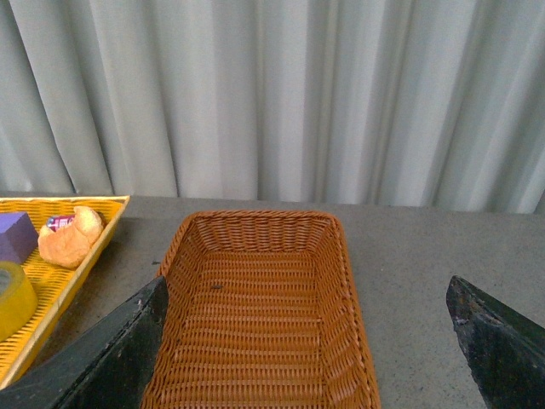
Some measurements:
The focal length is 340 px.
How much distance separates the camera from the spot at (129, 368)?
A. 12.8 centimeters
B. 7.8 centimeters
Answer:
B
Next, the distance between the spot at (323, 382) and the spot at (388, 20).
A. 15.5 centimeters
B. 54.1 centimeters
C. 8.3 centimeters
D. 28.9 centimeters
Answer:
B
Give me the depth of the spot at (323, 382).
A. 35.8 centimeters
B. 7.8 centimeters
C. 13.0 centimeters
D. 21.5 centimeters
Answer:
A
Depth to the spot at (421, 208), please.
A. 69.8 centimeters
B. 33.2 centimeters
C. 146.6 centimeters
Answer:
A
